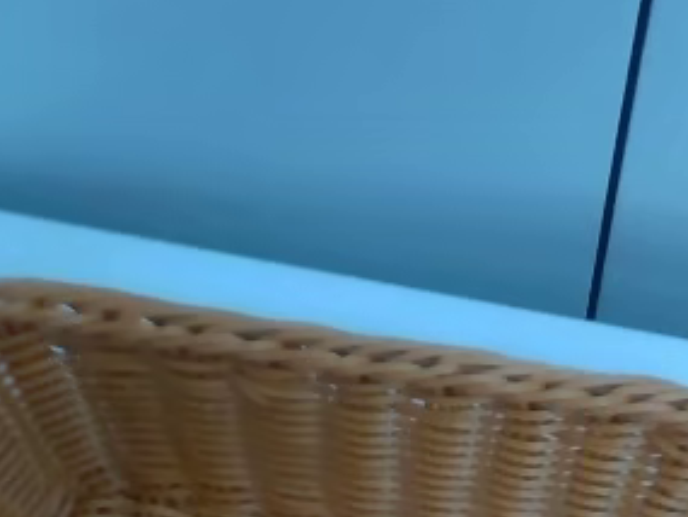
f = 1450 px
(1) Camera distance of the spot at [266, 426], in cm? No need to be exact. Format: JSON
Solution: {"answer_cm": 44}
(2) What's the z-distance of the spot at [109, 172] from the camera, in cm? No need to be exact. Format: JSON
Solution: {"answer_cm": 55}
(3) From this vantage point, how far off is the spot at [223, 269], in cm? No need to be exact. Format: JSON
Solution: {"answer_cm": 54}
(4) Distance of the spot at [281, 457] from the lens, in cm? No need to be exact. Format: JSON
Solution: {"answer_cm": 45}
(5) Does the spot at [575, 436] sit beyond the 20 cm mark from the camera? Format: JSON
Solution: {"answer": true}
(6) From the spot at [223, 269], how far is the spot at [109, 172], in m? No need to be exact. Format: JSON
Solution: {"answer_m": 0.06}
